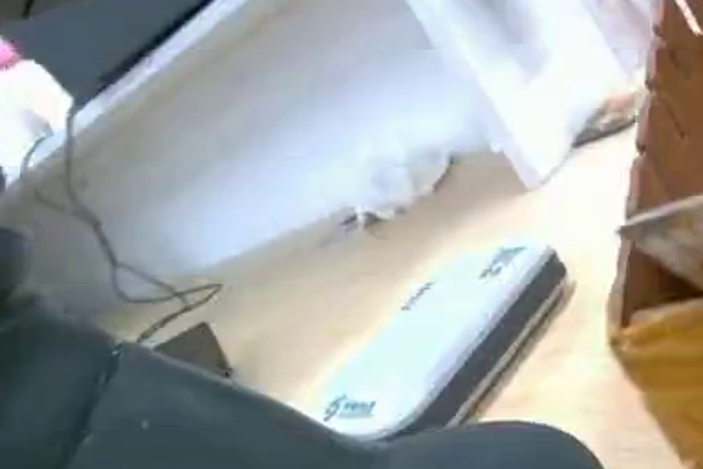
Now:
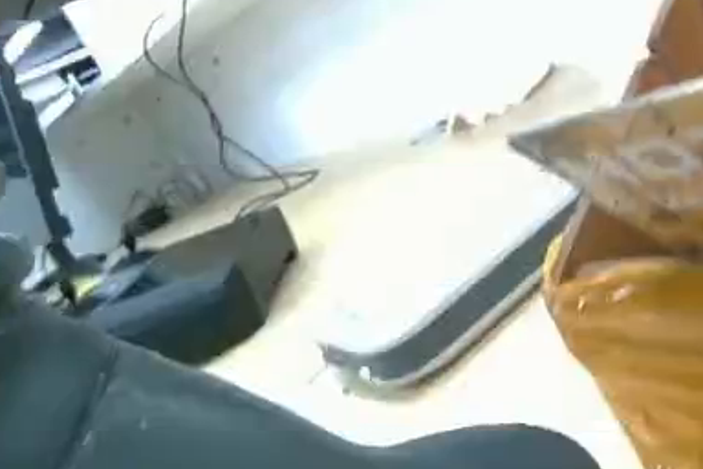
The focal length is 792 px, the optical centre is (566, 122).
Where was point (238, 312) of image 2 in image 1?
hidden
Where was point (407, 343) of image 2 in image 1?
[416, 419]
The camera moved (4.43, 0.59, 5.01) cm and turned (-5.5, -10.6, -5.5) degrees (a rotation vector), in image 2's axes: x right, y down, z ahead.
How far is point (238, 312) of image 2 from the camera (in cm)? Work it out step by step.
Same point in image 1: hidden, so can't triangulate
Depth ~ 40.3 cm
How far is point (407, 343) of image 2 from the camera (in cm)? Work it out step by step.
Same point in image 1: (416, 419)
Lens distortion: small
Without the rotation = (416, 419) rotated by (5.5, 10.6, 5.5) degrees = (544, 322)
Disparity in x = 544 - 407 = 137 px
Pixels from centre = 544 - 566 = -22 px
Depth = (focal length * move right - pixels from centre * move ahead) / disparity = (792 * 4.43 - (-22) * 5.01) / 137 = (3508.56 - (-110.22)) / 137 = 3618.78 / 137 = 26.4 cm
